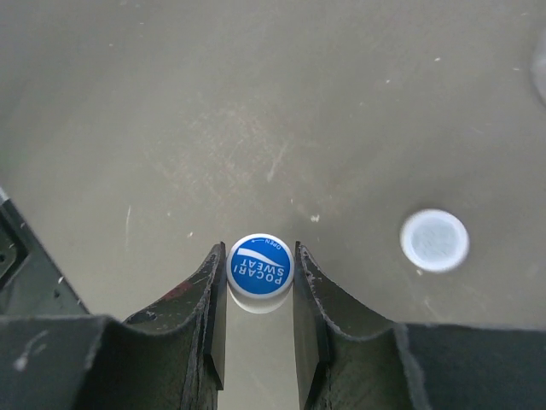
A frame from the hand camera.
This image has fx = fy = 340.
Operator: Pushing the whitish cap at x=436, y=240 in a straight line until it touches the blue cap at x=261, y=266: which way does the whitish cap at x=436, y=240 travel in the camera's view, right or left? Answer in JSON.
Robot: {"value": "left"}
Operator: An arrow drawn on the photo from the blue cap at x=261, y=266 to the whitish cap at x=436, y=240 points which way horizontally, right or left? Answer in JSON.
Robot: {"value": "right"}
